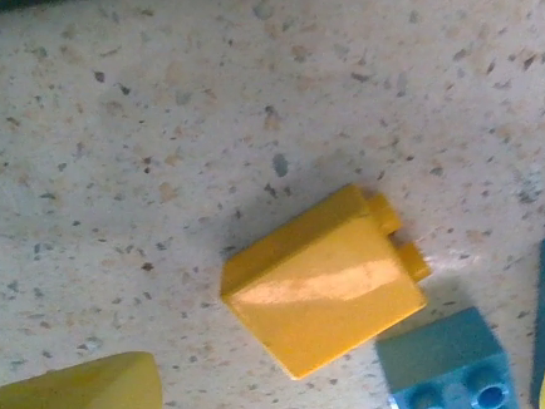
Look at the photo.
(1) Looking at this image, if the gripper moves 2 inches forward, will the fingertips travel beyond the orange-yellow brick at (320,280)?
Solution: Yes.
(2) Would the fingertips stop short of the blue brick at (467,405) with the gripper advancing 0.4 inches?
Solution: Yes.
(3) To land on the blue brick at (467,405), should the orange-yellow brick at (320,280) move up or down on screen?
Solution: down
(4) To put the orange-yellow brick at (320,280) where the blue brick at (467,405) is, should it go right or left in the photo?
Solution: right
